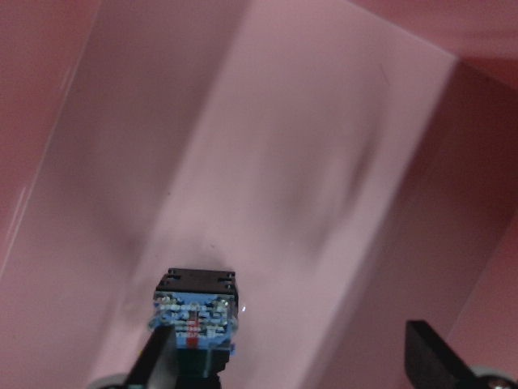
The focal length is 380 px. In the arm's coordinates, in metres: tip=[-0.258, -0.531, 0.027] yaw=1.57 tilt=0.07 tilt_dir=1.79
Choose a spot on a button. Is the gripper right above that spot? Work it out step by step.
Button: at (196, 311)
Spot straight below the gripper: (281, 306)
Error right in the image ≈ -0.038 m
Error up in the image ≈ 0.012 m
Image right, in the arm's axes = (cos(yaw), sin(yaw)) = (cos(1.57), sin(1.57)) = (0.001, 1.000)
Image up, in the arm's axes = (-sin(yaw), cos(yaw)) = (-1.000, 0.001)
Move = error right × image right + error up × image up = -0.038 × (0.001, 1.000) + 0.012 × (-1.000, 0.001) = (-0.012, -0.038) m
Target = tip + move = (-0.258, -0.531) + (-0.012, -0.038) = (-0.270, -0.569) m
Length of the move = √((-0.012)² + (-0.038)²) = 0.040 m
Lined up (within 0.02 m)? 0.040 ≥ 0.02, so no
